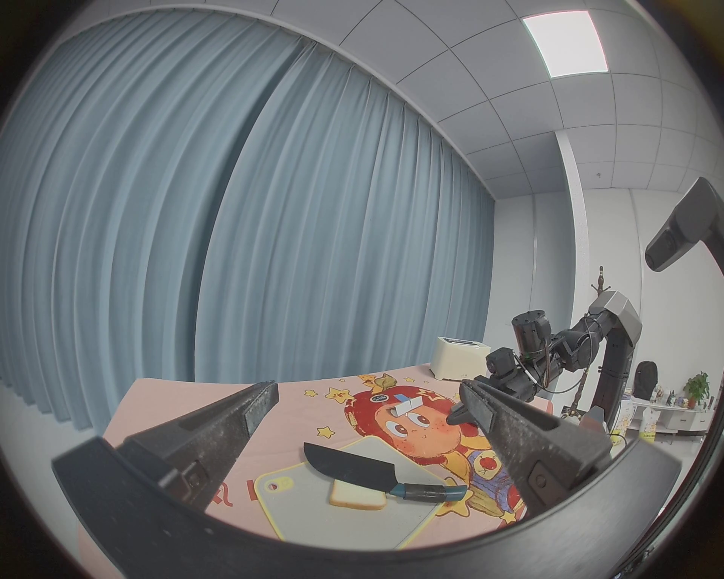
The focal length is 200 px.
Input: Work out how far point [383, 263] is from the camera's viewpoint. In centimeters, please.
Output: 131 centimeters.
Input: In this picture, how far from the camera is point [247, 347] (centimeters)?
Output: 86 centimeters.
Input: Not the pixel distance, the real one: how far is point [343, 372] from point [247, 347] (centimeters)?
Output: 61 centimeters.
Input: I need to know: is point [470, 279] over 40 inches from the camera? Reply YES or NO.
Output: YES.
